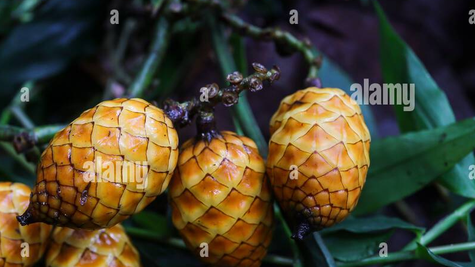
1. Which is the closer of the two, the fruit cluster at x=102, y=200 or the green leaf at x=422, y=98?
fruit cluster
2. I need the length of the yellow fruit at x=104, y=166. Give it in mm. Leave out the unit.
27
3. Would a 30 millimeters slot accommodate the yellow fruit at x=104, y=166 widthwise?
Yes
4. What does the green leaf at x=422, y=98 measure across? Give it in mm. Leave out the unit.
10
5. Tell me how far into the scene the yellow fruit at x=104, y=166 sits, measured from the camera. Give it in mm. Leave out the unit.
127
